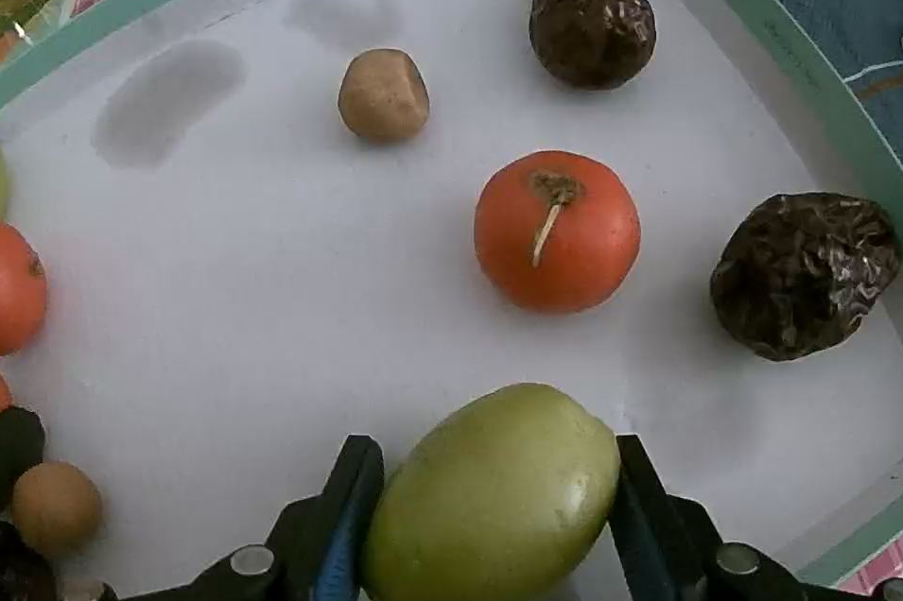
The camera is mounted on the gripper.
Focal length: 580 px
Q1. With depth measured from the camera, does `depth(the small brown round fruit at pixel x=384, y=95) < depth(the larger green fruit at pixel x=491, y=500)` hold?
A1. no

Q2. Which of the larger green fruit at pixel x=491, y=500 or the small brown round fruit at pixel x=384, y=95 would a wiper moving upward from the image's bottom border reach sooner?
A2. the larger green fruit

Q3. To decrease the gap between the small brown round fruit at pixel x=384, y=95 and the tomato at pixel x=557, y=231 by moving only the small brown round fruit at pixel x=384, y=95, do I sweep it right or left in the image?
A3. right

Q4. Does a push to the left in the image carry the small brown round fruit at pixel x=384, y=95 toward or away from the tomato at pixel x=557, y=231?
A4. away from

